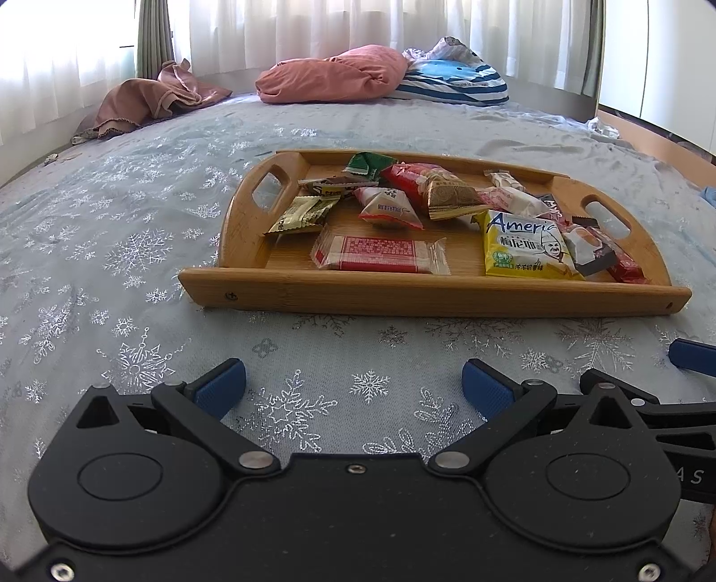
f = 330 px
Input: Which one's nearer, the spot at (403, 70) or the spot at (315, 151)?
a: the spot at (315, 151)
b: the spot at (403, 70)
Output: a
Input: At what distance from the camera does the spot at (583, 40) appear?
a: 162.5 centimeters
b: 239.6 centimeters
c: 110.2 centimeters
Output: c
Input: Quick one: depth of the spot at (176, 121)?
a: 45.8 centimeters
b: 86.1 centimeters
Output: b
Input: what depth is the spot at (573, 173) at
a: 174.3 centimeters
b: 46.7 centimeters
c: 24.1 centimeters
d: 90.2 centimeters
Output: b
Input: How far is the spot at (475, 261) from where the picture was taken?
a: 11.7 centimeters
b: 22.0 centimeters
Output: b
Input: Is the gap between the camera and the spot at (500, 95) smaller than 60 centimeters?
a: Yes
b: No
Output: b
